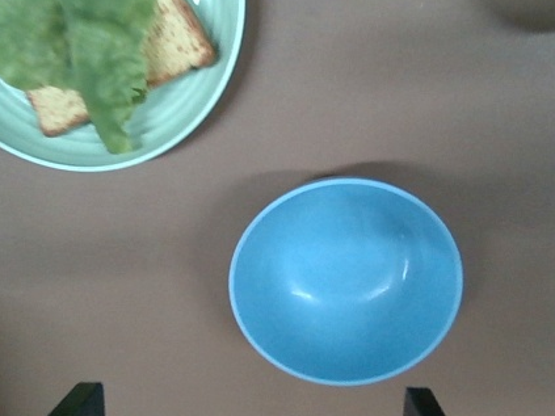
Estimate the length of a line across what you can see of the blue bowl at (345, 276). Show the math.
True size ≈ 13.6 cm
Edges: (267, 359), (423, 204)
Size in the image = √((423 − 267)² + (359 − 204)²) = 220 px
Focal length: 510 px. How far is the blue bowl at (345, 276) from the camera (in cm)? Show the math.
Depth = focal length × true size / size in the image = 510 × 13.6 / 220 = 31.5 cm
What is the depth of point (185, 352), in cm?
38.4
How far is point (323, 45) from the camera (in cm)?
30.3
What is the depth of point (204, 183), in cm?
33.8
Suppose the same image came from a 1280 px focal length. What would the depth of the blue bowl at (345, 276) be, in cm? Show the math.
Depth = focal length × true size / size in the image = 1280 × 13.6 / 220 = 79.1 cm
